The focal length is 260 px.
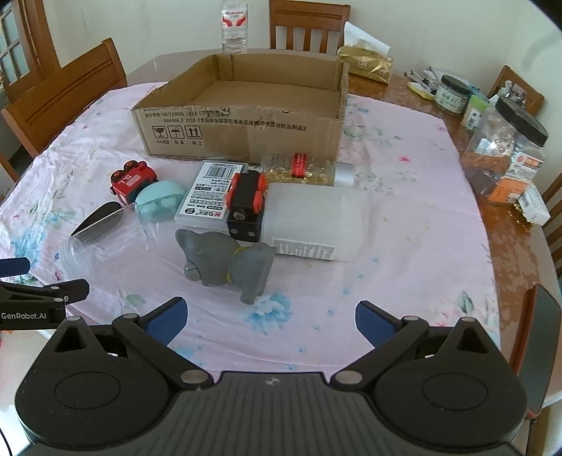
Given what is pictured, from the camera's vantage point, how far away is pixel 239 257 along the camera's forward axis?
18.8 cm

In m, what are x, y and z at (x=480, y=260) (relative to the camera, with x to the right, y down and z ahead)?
(0.237, 0.022, 0.228)

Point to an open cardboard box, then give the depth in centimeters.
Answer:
[242,116], 24.3 centimeters

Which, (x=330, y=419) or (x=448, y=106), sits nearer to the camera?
(x=330, y=419)

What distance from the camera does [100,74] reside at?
505mm

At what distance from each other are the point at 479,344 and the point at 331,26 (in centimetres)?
136.0

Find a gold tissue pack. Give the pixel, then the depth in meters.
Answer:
(365, 63), 0.461 meters

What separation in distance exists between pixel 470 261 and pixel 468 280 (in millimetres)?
27

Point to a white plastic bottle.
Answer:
(316, 220)

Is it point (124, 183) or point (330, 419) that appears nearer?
point (330, 419)

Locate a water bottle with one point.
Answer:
(234, 26)

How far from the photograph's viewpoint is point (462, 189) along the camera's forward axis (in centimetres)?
28.9

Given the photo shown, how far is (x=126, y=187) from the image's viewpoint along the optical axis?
0.250 m

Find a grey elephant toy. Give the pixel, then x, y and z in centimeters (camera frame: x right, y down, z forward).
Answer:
(228, 263), at (-3.2, 1.7, 18.8)

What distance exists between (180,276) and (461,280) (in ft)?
0.904

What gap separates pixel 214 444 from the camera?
0.115 feet

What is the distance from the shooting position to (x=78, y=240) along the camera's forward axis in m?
0.228

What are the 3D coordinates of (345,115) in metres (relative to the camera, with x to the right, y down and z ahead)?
(0.119, -0.203, 0.376)

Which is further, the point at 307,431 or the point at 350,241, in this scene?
the point at 350,241

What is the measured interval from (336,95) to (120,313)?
0.451m

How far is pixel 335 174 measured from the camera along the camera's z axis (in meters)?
0.241

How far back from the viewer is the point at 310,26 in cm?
92.4
